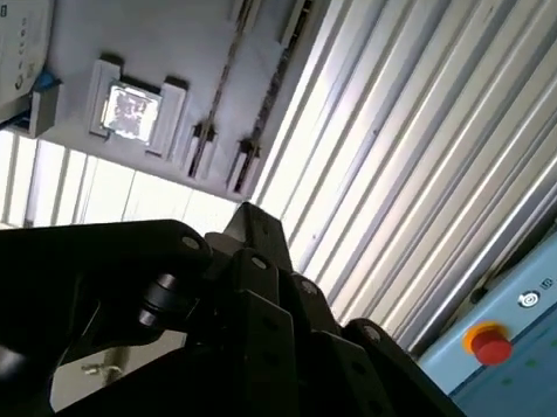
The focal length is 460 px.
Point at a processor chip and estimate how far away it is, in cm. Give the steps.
Position in the image: (132, 108)
Endpoints: (106, 104), (155, 121)
Span in the image = √((155 - 106)² + (121 - 104)²) = 52 px
Real span ≈ 3.7 cm
Depth = focal length · real span / span in the image = 460 · 3.7 / 52 = 32.7 cm
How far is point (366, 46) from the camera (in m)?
0.318
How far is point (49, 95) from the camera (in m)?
0.318
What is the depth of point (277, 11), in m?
0.304
